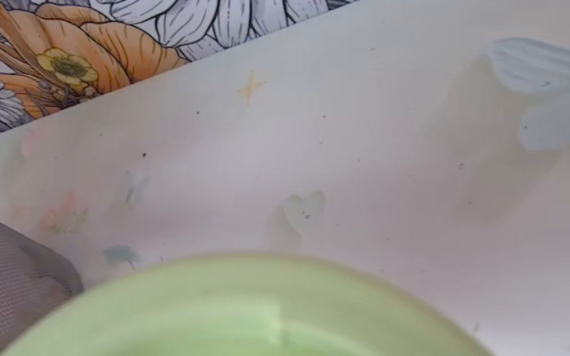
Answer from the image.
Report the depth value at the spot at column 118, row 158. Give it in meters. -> Depth: 0.486 meters.
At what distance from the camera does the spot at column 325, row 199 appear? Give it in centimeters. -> 34.7 centimeters from the camera.
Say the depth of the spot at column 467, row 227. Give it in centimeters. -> Approximately 29.2 centimeters.
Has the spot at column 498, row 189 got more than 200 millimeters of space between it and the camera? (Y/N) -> Y
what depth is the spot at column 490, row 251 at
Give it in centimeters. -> 28.0 centimeters.
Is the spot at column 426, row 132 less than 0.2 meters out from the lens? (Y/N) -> N
